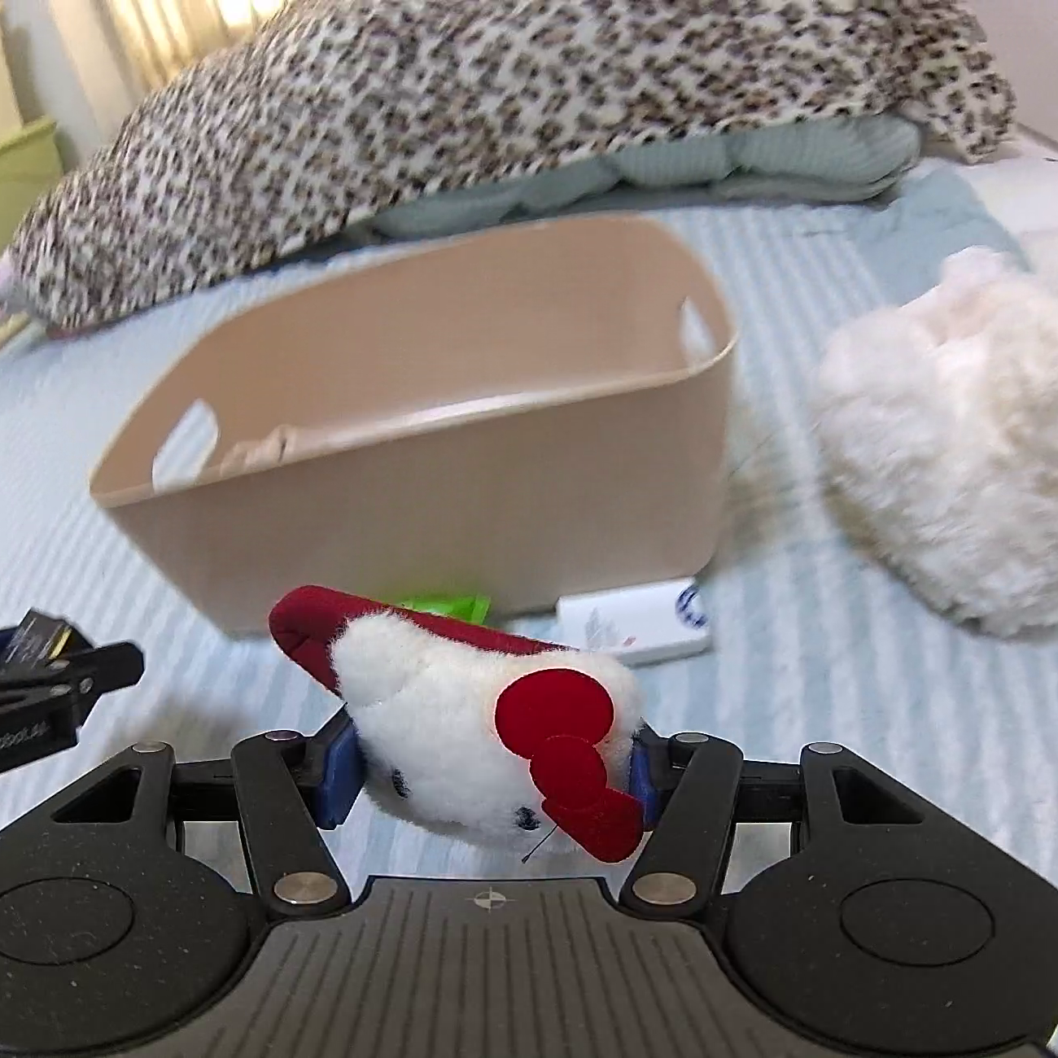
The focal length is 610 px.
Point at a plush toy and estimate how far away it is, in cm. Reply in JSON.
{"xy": [490, 736], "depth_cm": 10.6}
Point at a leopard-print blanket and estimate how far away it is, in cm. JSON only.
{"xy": [354, 108], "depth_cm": 51.8}
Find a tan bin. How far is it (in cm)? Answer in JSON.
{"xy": [499, 413], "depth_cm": 18.5}
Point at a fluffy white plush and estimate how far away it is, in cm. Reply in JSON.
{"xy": [417, 692], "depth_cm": 11.2}
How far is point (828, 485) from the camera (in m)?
0.279
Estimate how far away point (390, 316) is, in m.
0.362
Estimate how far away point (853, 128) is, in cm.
44.1
